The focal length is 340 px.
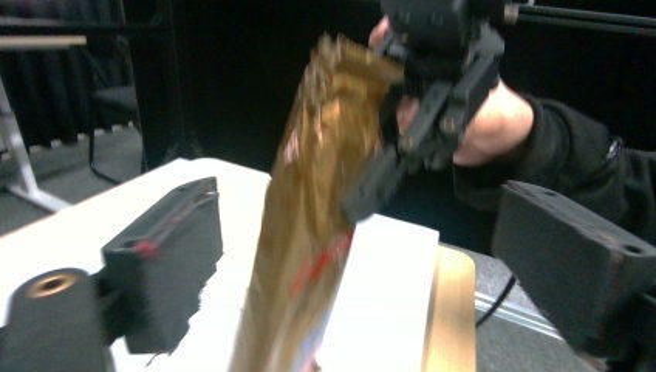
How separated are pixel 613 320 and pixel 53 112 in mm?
2741

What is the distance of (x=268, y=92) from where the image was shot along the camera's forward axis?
104.6 cm

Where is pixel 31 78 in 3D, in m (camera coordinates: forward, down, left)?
(1.939, -0.628, 1.724)

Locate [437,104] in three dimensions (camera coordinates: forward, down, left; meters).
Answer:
(0.176, -0.043, -0.057)

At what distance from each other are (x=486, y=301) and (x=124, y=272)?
4.727 feet

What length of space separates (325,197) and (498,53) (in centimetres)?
13.0

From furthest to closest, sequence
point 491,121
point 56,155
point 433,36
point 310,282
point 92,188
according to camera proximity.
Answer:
point 56,155 > point 92,188 > point 491,121 > point 433,36 > point 310,282

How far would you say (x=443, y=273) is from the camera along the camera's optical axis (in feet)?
1.534

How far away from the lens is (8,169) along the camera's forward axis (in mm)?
1800

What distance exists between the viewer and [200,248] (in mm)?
80

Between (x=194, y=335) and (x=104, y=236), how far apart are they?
21.2 cm

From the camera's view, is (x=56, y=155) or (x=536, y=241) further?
(x=56, y=155)

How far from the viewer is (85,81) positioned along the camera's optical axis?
219.3cm

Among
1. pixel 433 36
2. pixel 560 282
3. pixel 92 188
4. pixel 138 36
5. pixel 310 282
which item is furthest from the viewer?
pixel 92 188

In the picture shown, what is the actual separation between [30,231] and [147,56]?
1.103m

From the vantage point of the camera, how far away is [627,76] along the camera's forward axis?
2.301 ft

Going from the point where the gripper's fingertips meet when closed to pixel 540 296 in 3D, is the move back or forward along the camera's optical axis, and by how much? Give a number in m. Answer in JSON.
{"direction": "back", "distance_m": 0.035}

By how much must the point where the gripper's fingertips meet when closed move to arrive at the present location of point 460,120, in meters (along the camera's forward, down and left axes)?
(0.053, -0.040, -0.056)

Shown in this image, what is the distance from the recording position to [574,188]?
0.279 meters

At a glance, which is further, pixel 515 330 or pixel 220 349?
pixel 515 330

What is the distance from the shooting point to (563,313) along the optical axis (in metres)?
0.071

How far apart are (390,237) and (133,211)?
0.379 m

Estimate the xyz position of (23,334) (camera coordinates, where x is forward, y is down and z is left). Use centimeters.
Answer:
(4.8, 2.1, 4.4)

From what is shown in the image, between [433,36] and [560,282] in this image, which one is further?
[433,36]

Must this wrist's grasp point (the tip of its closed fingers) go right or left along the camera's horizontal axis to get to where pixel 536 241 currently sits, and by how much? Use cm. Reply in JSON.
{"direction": "right", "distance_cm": 4.0}

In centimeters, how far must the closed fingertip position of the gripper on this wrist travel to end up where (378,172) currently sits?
5.6

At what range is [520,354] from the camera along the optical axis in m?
1.160
